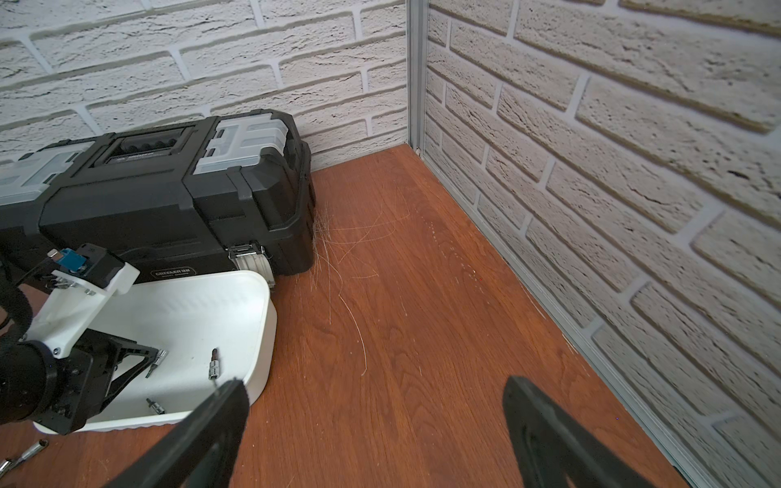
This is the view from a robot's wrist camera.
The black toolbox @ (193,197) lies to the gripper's left.
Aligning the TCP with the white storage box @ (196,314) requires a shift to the left.
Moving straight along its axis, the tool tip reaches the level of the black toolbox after 24.0 cm.
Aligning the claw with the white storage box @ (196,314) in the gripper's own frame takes 26.7 cm to the left and 18.1 cm down.
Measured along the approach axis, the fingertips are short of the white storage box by 24.8 cm.
